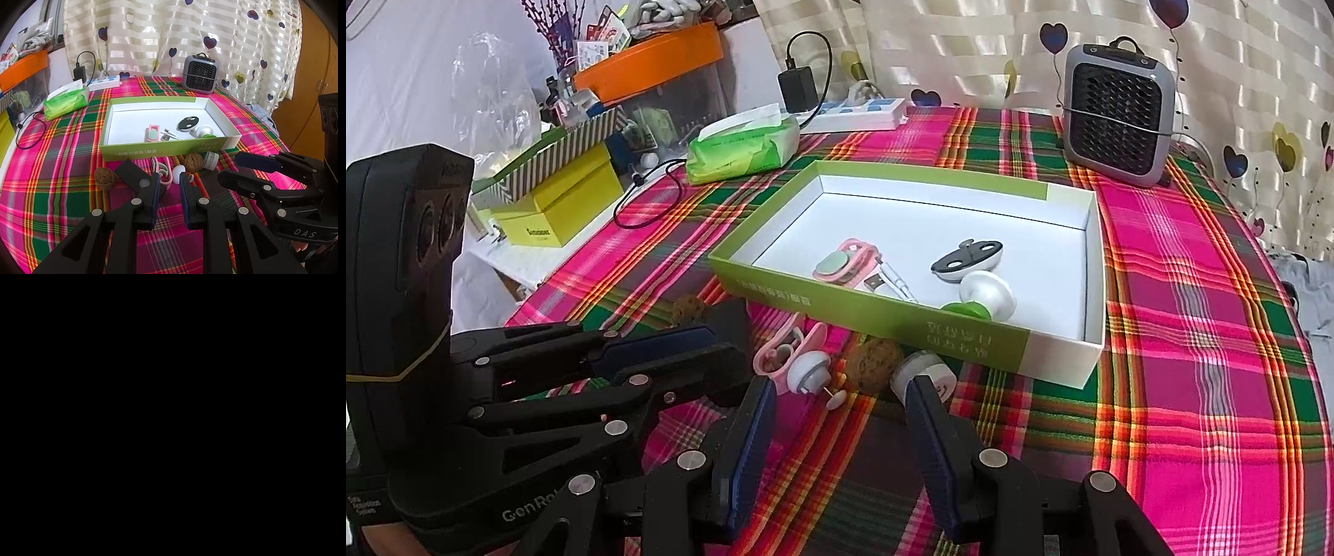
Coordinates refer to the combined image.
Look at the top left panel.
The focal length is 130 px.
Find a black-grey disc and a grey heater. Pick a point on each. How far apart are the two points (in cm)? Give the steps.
Black-grey disc: at (187, 123), depth ≈ 24.9 cm
Grey heater: at (200, 75), depth ≈ 38.0 cm
Offset across the image ≈ 20.0 cm
Depth offset = 38.0 - 24.9 = 13.1 cm
Straight-line distance = √(offset across the image² + depth offset²) = √(20.0² + 13.1²) = 23.9 cm
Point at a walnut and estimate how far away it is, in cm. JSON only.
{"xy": [193, 160], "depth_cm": 18.0}
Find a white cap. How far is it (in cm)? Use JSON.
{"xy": [210, 160], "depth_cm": 18.3}
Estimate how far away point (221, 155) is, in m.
0.22
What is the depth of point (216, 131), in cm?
27.3
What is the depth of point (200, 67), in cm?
36.4
